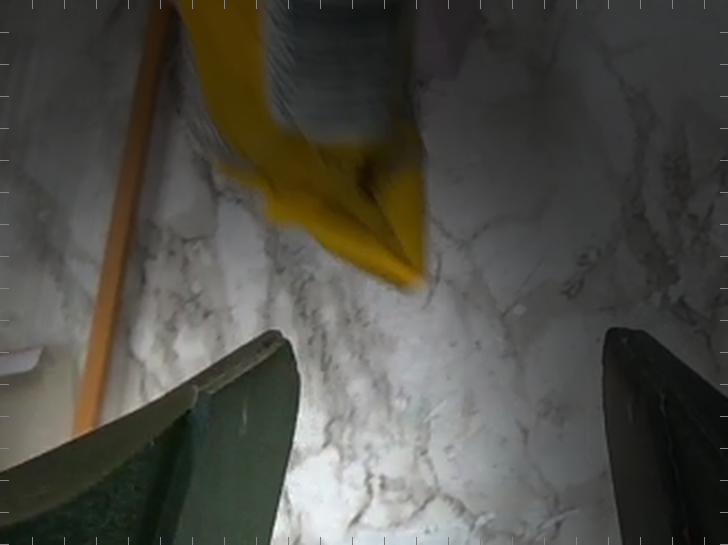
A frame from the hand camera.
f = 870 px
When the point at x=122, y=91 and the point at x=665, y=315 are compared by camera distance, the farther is the point at x=122, y=91.
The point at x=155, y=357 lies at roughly four hundred fifty-seven millimetres from the camera.
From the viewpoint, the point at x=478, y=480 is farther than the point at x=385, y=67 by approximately two hundred eighty-six millimetres.
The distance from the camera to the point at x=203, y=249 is four hundred sixty-four millimetres.
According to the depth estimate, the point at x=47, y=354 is four hundred sixty-three millimetres from the camera.
